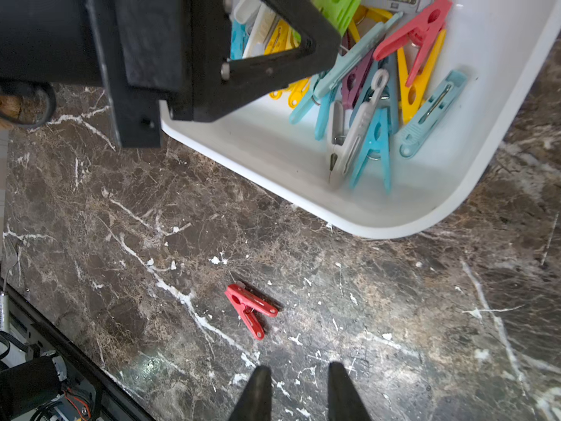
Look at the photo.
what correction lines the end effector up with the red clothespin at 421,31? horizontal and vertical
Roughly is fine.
right by 0.08 metres, up by 0.12 metres

